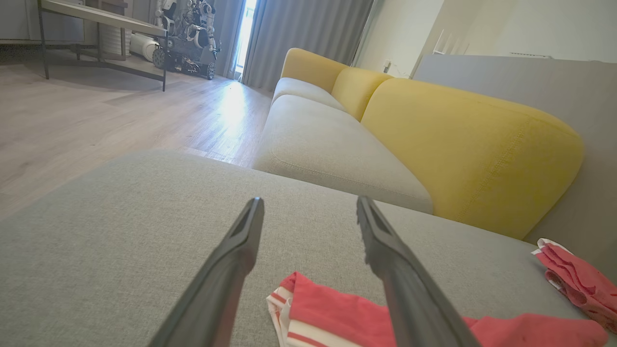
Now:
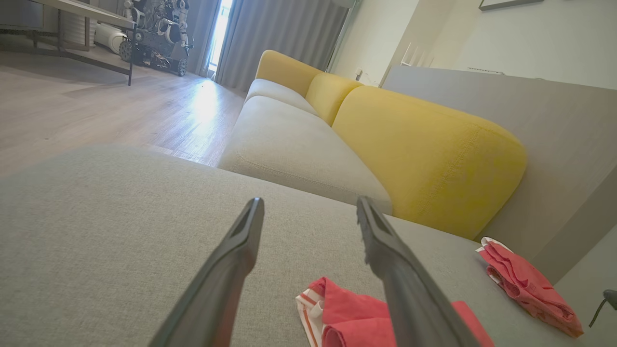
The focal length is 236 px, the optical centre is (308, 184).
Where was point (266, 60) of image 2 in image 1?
[291, 58]
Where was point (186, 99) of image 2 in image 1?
[216, 101]
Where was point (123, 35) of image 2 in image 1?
[156, 43]
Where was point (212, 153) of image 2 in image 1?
[244, 153]
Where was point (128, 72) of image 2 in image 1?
[162, 78]
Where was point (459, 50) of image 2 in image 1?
[498, 34]
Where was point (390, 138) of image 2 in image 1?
[426, 132]
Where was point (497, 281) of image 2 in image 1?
[558, 287]
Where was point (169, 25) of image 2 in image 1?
[198, 30]
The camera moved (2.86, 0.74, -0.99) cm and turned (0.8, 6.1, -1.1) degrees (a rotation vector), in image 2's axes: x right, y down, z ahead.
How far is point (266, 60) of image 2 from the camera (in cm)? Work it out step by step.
Match in image 1: (291, 58)
Lens distortion: small
Corrected for the turn = (291, 58) rotated by (-0.8, -6.1, 1.1) degrees = (268, 60)
Parallax in x = 268 - 266 = 2 px, too small to triangulate
Depth by eye: about 269.2 cm
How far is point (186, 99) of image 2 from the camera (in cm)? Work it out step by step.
Match in image 1: (216, 101)
Lens distortion: small
Corrected for the turn = (216, 101) rotated by (-0.8, -6.1, 1.1) degrees = (188, 99)
Parallax in x = 188 - 186 = 2 px, too small to triangulate
Depth by eye: about 209.1 cm
